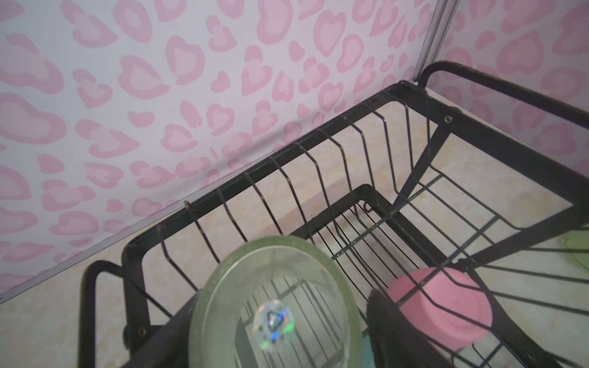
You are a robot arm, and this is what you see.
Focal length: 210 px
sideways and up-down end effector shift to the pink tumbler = right 15.1 cm and down 10.6 cm
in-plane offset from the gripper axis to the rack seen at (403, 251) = right 20.1 cm and down 16.1 cm
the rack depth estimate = 34.6 cm
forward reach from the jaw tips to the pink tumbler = 4.6 cm
